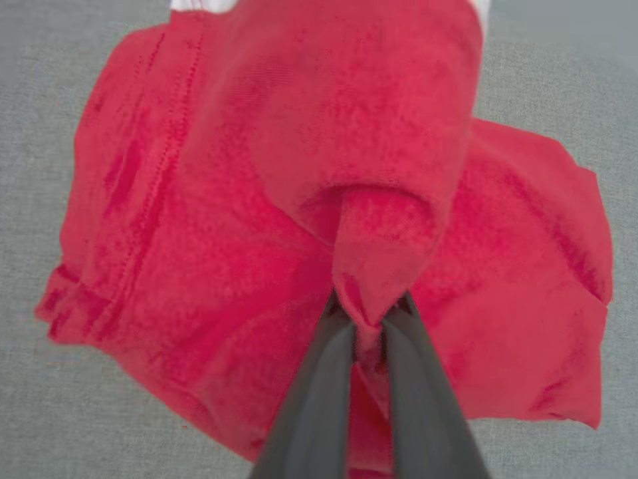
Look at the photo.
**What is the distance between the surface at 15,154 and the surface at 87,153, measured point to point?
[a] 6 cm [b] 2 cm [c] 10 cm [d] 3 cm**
[a] 6 cm

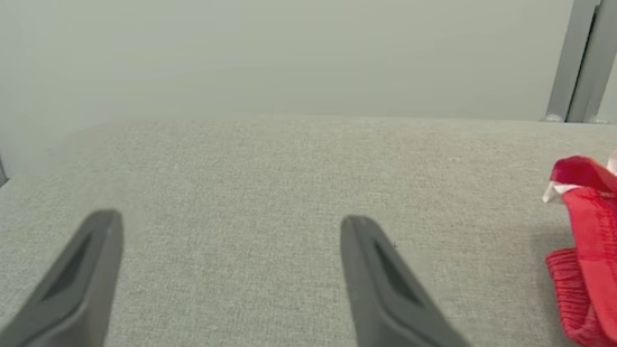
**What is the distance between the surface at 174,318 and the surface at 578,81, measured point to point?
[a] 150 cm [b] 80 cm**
[b] 80 cm

